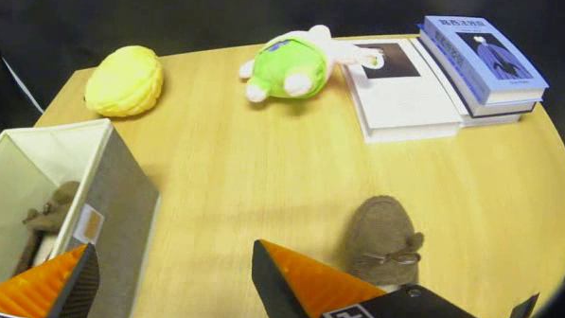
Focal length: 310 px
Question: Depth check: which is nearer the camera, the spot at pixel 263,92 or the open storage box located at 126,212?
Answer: open storage box located at 126,212

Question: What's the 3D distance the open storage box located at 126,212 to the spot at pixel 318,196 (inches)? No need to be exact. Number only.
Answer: 10

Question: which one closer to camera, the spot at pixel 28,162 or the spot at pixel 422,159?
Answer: spot at pixel 28,162

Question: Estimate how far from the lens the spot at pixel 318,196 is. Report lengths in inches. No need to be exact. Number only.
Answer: 16

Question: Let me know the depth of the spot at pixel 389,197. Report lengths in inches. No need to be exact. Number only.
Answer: 14

